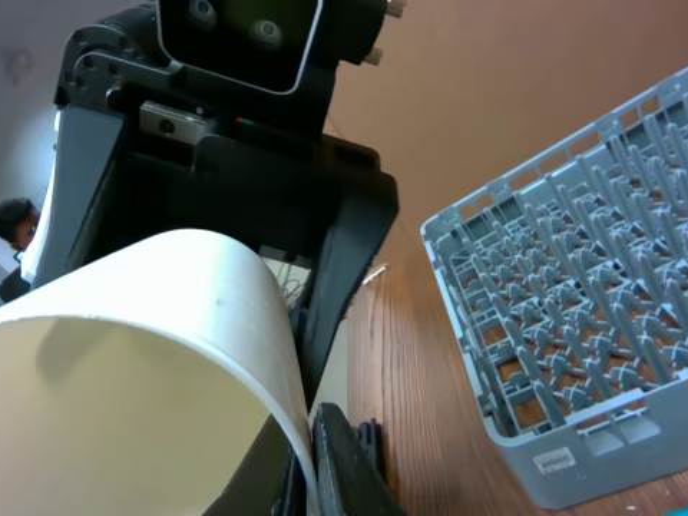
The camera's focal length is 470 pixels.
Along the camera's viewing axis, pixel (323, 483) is 6.7 centimetres out.
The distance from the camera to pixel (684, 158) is 70.8 centimetres.
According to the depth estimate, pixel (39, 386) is 9.8 centimetres from the camera.
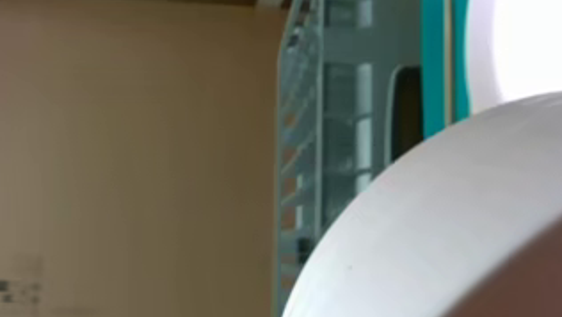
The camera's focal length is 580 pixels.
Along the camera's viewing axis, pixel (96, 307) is 105.6 centimetres out.
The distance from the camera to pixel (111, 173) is 109.6 centimetres.
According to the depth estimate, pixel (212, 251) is 108.6 centimetres from the camera.
